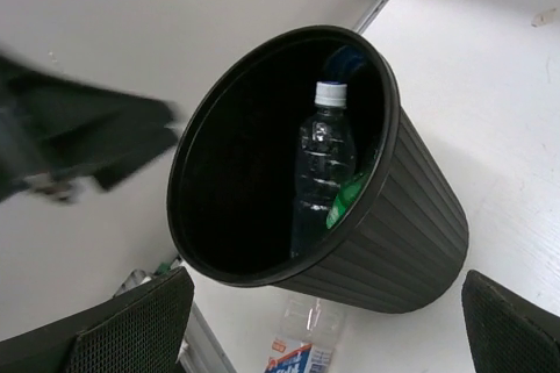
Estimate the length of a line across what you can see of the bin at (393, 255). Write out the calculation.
Actual size ≈ 26.9 cm
Opposite edges: (236, 64), (359, 306)
Size in pixels = √((359 - 236)² + (306 - 64)²) = 271 px
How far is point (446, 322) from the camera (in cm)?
52.7
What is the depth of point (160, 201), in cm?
80.6
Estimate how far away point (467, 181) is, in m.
0.57
